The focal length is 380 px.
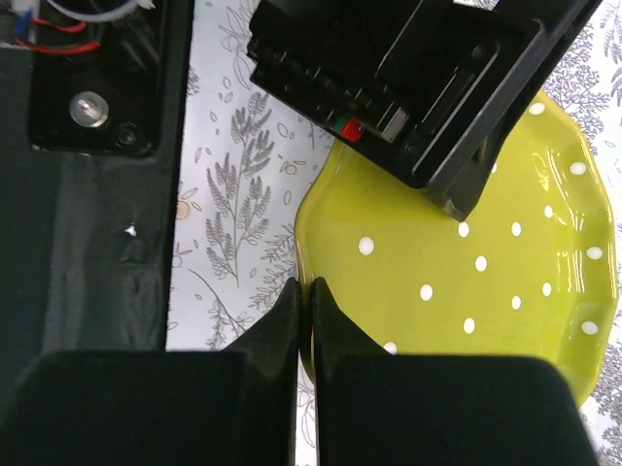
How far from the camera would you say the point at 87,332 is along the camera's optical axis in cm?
21.3

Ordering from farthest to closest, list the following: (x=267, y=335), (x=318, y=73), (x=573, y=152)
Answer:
(x=573, y=152), (x=318, y=73), (x=267, y=335)

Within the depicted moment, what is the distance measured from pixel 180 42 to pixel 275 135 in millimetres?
77

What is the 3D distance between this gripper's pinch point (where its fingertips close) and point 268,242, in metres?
0.08

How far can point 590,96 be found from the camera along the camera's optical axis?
233mm

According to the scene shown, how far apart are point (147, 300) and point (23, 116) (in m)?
0.12

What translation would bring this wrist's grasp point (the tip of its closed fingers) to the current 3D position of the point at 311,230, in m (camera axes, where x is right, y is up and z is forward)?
(0.001, 0.022, 0.006)

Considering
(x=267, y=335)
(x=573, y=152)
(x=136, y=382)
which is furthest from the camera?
(x=573, y=152)

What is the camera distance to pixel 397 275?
0.18m

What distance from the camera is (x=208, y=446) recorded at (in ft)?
0.10

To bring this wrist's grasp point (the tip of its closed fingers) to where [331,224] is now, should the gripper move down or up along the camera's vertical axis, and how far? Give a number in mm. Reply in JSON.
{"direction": "up", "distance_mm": 24}

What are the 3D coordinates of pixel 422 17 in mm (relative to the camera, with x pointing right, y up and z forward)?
(29, 56, 97)

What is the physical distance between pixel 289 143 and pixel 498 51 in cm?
14.1

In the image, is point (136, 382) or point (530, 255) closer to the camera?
point (136, 382)

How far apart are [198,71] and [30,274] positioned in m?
0.15

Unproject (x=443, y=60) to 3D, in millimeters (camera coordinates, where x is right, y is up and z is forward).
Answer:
(36, 49, 104)

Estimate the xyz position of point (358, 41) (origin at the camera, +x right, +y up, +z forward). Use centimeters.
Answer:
(1.3, 5.5, 10.5)

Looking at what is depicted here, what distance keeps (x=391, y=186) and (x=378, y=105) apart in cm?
7.3

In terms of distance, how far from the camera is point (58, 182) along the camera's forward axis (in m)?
0.21

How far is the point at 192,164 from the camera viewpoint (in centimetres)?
21.8

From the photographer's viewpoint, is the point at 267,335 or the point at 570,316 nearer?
the point at 267,335

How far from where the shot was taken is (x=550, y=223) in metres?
0.21

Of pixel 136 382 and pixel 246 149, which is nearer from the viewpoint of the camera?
pixel 136 382

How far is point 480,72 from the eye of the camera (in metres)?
0.10

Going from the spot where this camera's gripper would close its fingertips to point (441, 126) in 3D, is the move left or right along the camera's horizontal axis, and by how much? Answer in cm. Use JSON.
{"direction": "right", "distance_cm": 3.6}

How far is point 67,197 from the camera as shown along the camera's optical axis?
21.5cm

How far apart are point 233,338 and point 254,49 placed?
150 mm
